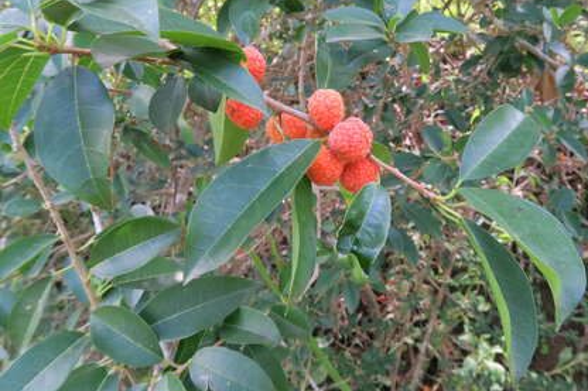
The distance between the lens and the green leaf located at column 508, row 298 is 0.238 m.
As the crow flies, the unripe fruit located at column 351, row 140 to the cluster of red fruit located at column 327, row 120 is 0.022 m.
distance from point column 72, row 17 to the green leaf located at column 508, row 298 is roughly 0.203 m
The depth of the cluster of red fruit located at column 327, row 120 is 0.277 m.
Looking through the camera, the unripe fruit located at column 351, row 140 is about 0.260 m away.
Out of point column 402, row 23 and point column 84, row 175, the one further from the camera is point column 402, row 23.
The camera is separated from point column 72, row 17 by 0.229 m.
